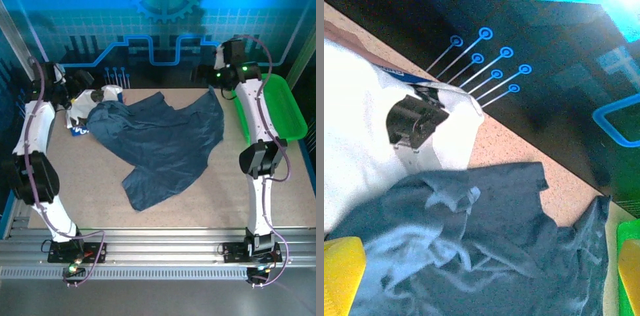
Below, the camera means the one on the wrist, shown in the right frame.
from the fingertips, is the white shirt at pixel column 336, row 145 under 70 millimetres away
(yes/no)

No

